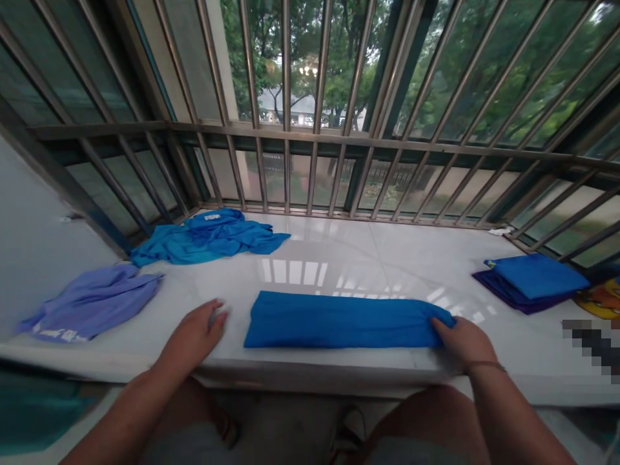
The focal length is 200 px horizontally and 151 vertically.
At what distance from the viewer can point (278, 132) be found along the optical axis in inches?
26.10

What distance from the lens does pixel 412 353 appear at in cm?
42.4

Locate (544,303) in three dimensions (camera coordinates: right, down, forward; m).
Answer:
(0.660, 0.265, 0.539)

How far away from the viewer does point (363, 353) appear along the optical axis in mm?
427

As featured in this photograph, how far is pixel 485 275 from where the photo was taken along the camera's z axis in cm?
62.9

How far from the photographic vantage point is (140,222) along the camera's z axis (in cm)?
68.4

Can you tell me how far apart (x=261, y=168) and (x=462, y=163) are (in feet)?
2.55

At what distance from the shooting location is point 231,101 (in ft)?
5.81

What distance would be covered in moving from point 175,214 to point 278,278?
2.867 feet

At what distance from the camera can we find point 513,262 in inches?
24.44

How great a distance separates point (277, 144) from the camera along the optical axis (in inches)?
28.98

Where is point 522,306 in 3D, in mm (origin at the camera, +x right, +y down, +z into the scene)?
(572, 262, 518)

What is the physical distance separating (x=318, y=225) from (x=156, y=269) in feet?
2.15

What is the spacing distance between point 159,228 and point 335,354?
29.42 inches

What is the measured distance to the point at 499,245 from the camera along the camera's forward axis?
2.929 feet

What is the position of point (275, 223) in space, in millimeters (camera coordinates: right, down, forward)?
(-167, -59, 1001)

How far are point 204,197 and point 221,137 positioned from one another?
390mm

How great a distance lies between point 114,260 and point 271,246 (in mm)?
467
